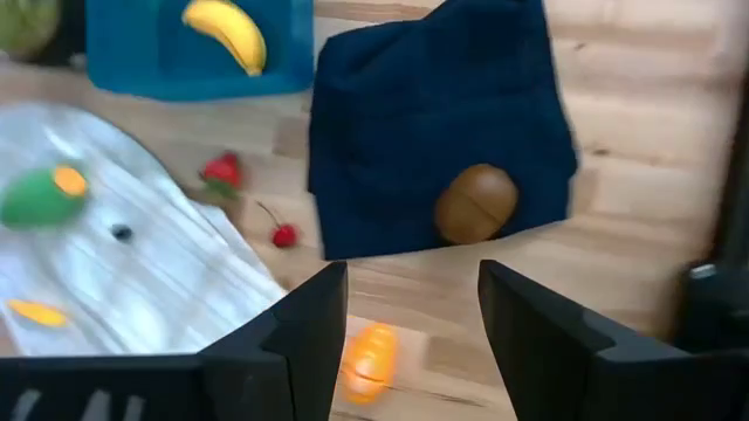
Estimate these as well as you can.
TCP to the navy cloth at (435, 99) along tool axis:
0.243 meters
gripper-frame up/down to the curved yellow plastic banana at (217, 18):
Up 0.098 meters
TCP centering move for the navy cloth at (435, 99):
Right 0.035 meters / up 0.030 meters
fingertip aim correction toward the teal-blue rectangular plastic container at (155, 60):
Left 0.240 meters / up 0.064 meters
the teal-blue rectangular plastic container at (155, 60) distance along gripper axis:
0.312 meters
the curved yellow plastic banana at (217, 18) horizontal side vs hand:
Left
